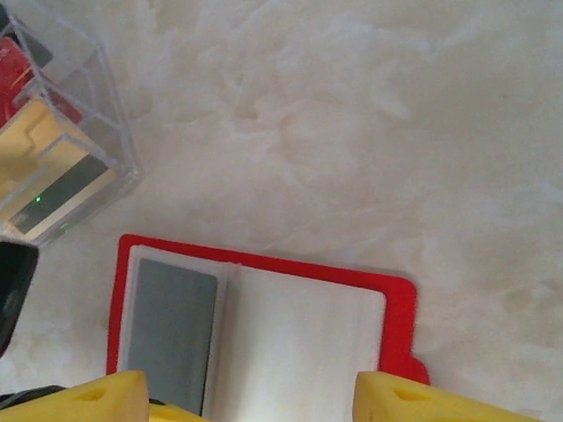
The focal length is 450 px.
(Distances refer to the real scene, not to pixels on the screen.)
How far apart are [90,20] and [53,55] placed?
0.051 m

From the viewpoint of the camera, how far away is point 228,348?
204mm

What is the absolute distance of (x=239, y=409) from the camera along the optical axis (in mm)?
198

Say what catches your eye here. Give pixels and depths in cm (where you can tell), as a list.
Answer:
- clear box (106,94)
- table (398,116): 18.4 cm
- grey card (174,335): 21.6 cm
- red card holder (266,374): 19.4 cm
- tan card (14,150): 23.6 cm

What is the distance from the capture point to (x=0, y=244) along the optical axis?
13.4cm

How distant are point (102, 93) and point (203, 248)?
4.67 inches

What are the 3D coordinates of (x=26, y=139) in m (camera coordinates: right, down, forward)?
(-0.136, -0.038, 0.232)

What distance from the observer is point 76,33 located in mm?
277

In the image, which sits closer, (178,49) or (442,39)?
(442,39)

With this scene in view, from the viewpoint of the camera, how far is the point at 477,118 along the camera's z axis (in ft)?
0.561

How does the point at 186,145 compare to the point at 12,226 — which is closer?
the point at 186,145

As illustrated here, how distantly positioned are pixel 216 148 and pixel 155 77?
6.2 centimetres

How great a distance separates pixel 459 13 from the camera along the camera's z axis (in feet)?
0.581

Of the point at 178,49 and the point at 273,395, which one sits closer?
the point at 273,395

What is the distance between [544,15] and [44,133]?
0.745 feet

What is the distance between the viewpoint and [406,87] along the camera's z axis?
0.603 feet

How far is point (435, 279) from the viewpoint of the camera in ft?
0.568

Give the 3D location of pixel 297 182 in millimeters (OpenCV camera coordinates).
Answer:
(7, -12, 203)
